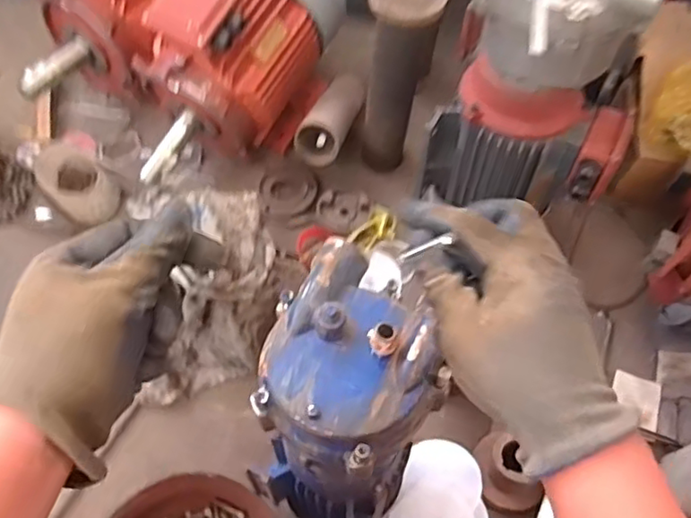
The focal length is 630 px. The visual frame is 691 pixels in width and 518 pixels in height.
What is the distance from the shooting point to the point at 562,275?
0.34 metres

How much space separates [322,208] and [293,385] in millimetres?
679

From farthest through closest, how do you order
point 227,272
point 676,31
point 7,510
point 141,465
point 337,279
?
point 676,31, point 141,465, point 227,272, point 337,279, point 7,510

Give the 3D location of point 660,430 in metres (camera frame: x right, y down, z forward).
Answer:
(0.527, 0.287, 1.023)

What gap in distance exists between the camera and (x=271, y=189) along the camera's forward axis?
1.26 metres

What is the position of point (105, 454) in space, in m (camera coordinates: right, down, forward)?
(-0.373, 0.307, 0.978)

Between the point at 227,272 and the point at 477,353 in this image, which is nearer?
the point at 477,353

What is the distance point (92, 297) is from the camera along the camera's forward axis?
0.33 meters

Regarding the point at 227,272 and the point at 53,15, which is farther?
the point at 53,15

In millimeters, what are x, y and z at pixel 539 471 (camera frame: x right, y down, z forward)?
(101, 111, 320)

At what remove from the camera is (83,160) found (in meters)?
1.20

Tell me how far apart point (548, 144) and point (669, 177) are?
36.9 centimetres

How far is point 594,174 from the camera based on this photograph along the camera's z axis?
3.034ft

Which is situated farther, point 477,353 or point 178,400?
point 178,400

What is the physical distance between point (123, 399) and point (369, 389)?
0.24 meters

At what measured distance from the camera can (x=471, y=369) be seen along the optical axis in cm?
34.4

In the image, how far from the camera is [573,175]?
98.0 cm

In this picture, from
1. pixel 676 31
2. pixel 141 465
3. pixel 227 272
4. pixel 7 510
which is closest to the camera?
pixel 7 510

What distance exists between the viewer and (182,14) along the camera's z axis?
1.03 m

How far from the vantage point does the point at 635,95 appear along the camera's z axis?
127.0 cm

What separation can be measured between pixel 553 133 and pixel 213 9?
570 mm

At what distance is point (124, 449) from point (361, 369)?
0.59m

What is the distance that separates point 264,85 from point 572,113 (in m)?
0.55
